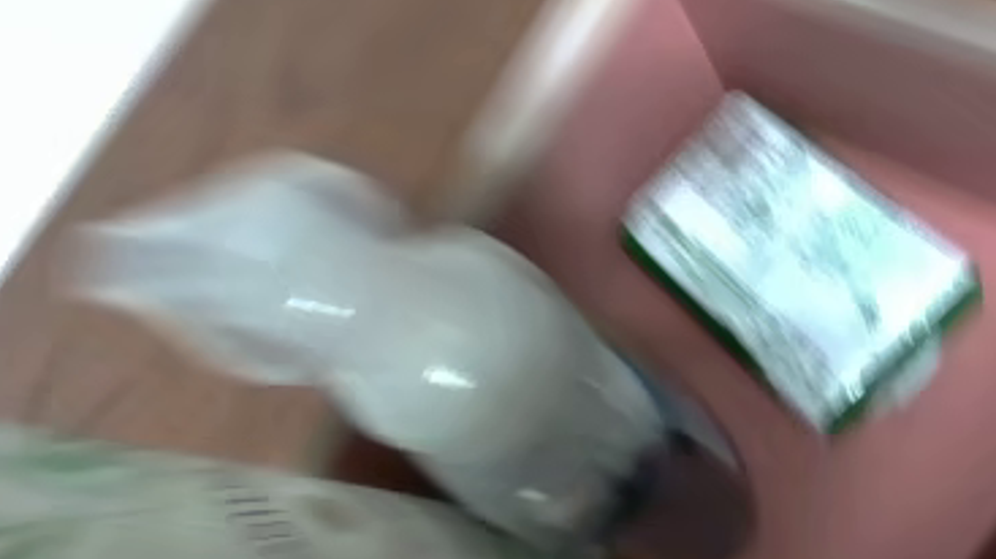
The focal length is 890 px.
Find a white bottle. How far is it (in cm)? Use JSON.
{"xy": [275, 264], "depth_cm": 13.1}
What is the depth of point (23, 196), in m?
0.442
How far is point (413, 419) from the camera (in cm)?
16.2
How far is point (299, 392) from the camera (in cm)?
34.5
